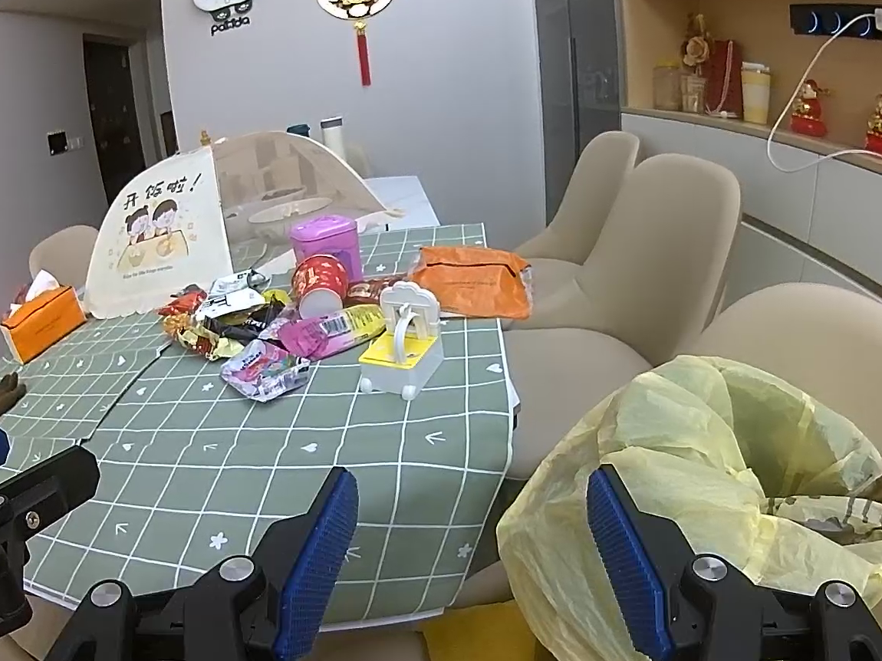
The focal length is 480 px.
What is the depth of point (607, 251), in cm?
108.6
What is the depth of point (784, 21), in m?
0.807
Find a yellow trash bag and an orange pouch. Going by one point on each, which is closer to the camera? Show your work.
Yellow trash bag: at (809, 484), depth ≈ 27.7 cm
Orange pouch: at (468, 280), depth ≈ 54.2 cm
Depths: 27.7 < 54.2
Closer: yellow trash bag
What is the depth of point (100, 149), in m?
2.601
